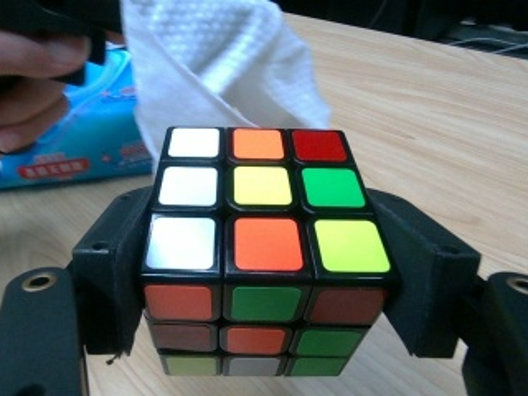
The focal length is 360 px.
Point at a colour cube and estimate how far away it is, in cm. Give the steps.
Pixel: (271, 276)
Edges: (146, 251), (388, 251)
Size in pixels = 388 - 146 = 242 px
True size ~ 4.9 cm
Distance = focal length * true size / size in pixels = 360 * 4.9 / 242 = 7.3 cm
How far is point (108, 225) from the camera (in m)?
0.068
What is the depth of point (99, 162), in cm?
28.9
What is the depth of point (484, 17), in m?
1.768
